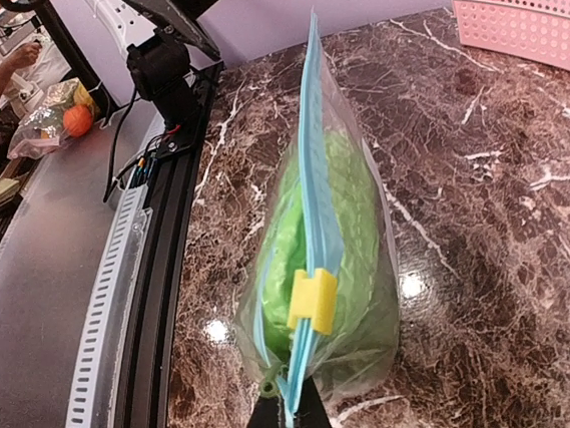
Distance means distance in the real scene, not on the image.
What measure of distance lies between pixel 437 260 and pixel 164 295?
250mm

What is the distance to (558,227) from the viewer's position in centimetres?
22.1

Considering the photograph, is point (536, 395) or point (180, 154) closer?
point (536, 395)

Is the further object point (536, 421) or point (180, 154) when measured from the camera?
point (180, 154)

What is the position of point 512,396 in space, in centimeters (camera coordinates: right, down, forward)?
(14.5, 11.8, 16.5)

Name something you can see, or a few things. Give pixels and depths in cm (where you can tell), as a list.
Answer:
- teal zip strip (313, 155)
- yellow slider (313, 301): 7.8 cm

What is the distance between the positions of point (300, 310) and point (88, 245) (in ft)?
1.413

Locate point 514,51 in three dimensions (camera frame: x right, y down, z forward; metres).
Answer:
(0.322, -0.226, 0.369)

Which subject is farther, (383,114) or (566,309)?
(383,114)

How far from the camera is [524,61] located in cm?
36.5

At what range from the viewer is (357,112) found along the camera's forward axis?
40.2cm

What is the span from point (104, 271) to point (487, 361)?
1.296 feet

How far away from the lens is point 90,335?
1.022 ft

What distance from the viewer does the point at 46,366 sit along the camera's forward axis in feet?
0.991

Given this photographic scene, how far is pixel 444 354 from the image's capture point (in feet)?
0.663

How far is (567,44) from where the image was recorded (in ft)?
0.969

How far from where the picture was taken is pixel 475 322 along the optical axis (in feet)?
0.679

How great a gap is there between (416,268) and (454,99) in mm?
231
